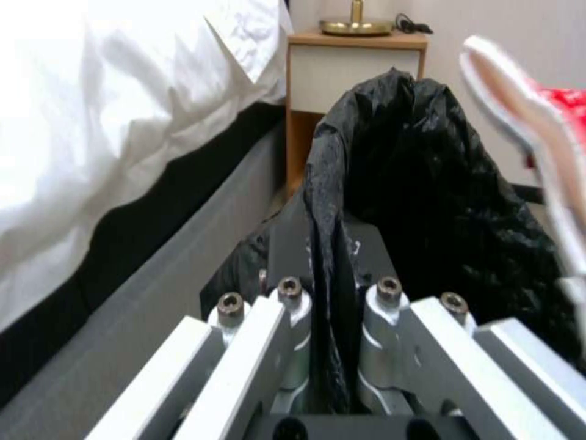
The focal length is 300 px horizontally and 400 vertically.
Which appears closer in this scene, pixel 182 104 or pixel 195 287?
pixel 182 104

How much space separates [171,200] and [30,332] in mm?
268

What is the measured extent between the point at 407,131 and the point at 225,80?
0.49 metres

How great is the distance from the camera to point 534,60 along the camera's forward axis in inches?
38.24

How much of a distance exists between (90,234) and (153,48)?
0.722 feet

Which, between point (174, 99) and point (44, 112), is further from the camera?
point (174, 99)

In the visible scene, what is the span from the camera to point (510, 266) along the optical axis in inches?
9.44

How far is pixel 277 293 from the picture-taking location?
89 mm

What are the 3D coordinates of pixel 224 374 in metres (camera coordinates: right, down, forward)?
(-0.015, 0.026, 0.065)

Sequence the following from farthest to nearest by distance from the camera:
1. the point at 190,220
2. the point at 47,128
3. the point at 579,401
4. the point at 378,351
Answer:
the point at 190,220, the point at 47,128, the point at 378,351, the point at 579,401

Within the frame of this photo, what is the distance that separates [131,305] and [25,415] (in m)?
0.16

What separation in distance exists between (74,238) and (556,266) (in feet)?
1.50

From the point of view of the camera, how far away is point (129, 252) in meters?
0.49

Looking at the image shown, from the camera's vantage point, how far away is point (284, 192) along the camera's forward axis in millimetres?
1142

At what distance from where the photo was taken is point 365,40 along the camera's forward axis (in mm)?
808

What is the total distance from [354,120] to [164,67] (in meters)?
0.39

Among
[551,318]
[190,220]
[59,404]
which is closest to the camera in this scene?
[551,318]

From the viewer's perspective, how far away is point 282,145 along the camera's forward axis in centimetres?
112.0

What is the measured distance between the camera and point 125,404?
0.06 m

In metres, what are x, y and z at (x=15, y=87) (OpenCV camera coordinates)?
(-0.264, -0.093, 0.282)

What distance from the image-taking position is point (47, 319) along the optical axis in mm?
373

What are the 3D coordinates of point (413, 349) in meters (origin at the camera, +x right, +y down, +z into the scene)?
(0.032, 0.026, 0.078)

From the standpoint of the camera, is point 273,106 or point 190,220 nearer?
point 190,220
